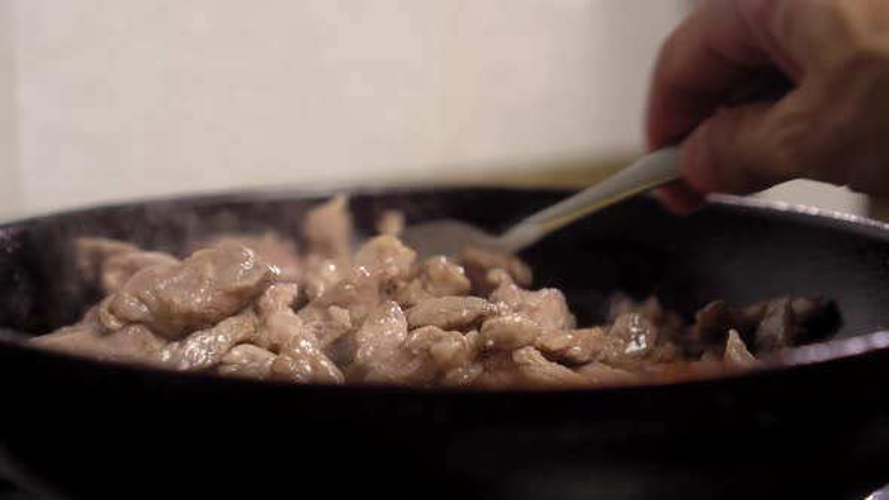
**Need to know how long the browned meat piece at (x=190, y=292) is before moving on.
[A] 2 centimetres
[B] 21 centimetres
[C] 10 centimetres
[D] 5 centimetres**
D

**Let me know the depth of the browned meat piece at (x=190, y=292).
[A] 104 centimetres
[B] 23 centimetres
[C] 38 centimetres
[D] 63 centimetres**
C

